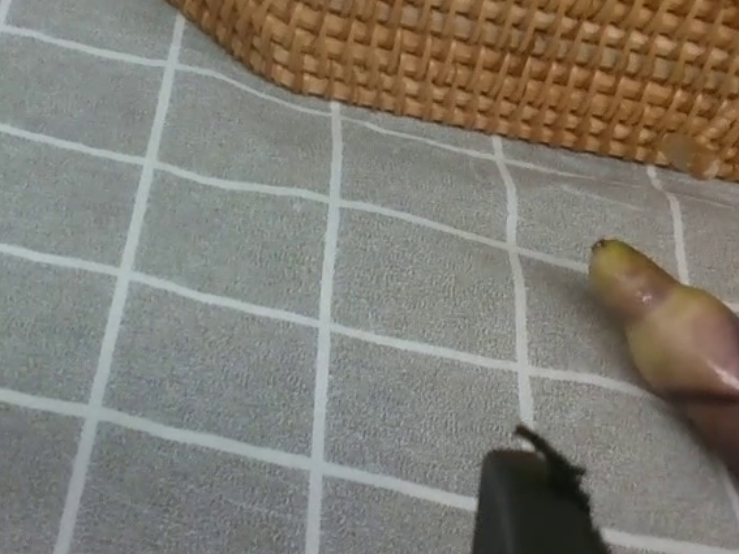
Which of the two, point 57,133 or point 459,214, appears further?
point 459,214

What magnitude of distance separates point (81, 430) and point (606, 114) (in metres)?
0.184

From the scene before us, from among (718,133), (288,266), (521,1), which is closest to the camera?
(288,266)

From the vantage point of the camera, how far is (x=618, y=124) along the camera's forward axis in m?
0.349

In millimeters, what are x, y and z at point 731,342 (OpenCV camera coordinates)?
(80, 14, 280)

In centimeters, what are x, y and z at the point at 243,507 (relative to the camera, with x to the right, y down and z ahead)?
(-2.5, 4.6, 23.3)

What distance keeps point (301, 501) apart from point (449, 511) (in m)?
0.032

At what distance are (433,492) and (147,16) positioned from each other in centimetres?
16.6

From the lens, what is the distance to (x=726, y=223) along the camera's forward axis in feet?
1.177

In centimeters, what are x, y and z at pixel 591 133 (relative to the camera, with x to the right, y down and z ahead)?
(6.3, -4.1, 34.9)

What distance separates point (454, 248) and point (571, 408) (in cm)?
5.2

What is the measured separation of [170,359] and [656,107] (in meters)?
0.167

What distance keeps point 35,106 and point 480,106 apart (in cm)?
12.5

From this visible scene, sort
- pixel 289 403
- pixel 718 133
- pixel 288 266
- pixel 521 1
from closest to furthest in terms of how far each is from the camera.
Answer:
pixel 289 403 → pixel 288 266 → pixel 521 1 → pixel 718 133

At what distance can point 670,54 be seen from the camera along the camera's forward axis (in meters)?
0.331

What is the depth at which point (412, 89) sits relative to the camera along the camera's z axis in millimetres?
332

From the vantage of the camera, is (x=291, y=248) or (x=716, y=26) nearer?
(x=291, y=248)

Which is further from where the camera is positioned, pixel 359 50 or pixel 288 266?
pixel 359 50

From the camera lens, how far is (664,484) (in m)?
0.278

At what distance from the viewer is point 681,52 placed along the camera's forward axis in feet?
1.087

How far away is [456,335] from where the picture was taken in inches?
11.34

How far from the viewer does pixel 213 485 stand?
0.766 feet

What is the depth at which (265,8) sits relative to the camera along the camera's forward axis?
31.3 centimetres
